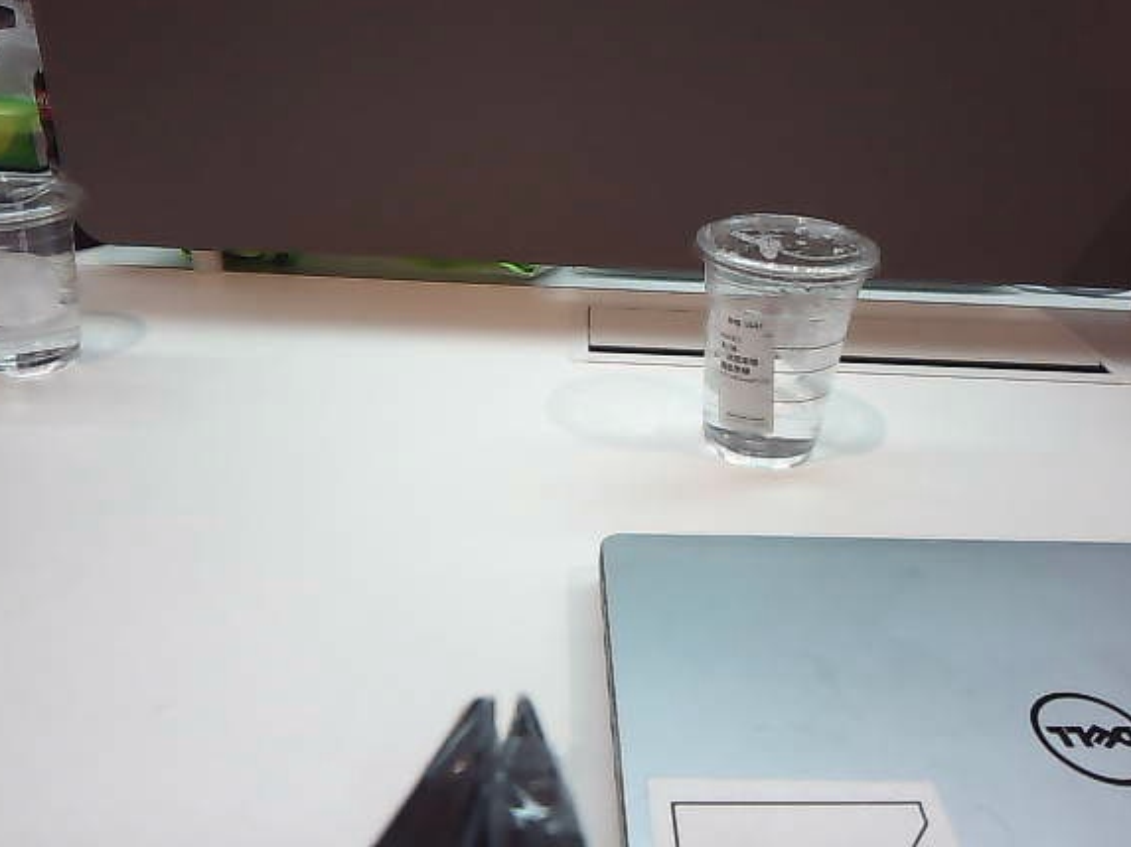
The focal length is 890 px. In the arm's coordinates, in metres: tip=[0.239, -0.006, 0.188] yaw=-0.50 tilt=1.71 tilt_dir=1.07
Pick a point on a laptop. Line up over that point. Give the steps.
Laptop: pixel (916, 693)
Spot straight below the gripper: below the picture
Offset right in the picture ≈ 0.127 m
Offset up in the picture ≈ 0.178 m
Picture right, in the arm's axes = (cos(yaw), sin(yaw)) = (cos(-0.50), sin(-0.50)) = (0.878, -0.479)
Picture up, in the arm's axes = (-sin(yaw), cos(yaw)) = (0.479, 0.878)
Move = offset right × picture right + offset up × picture up = 0.127 × (0.878, -0.479) + 0.178 × (0.479, 0.878) = (0.197, 0.095) m
New position = tip + move = (0.239, -0.006) + (0.197, 0.095) = (0.436, 0.089) m
Distance to move = √(0.197² + 0.095²) = 0.219 m
Lined up before moving (within 0.02 m)? 0.219 ≥ 0.02, so no
